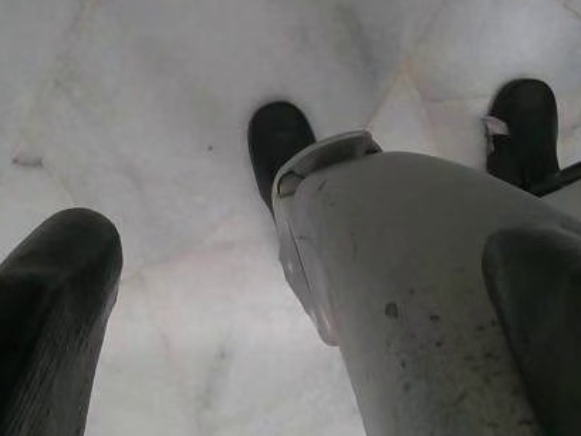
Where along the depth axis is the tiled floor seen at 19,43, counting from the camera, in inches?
Approx. 21.7 in.

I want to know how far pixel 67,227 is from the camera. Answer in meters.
Approx. 0.092 m.

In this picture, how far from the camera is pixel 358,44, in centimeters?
Approx. 57.1 cm.

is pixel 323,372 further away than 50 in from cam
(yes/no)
No.

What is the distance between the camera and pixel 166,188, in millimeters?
Approx. 583 mm.

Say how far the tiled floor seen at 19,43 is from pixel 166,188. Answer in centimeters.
Approx. 20.1 cm.

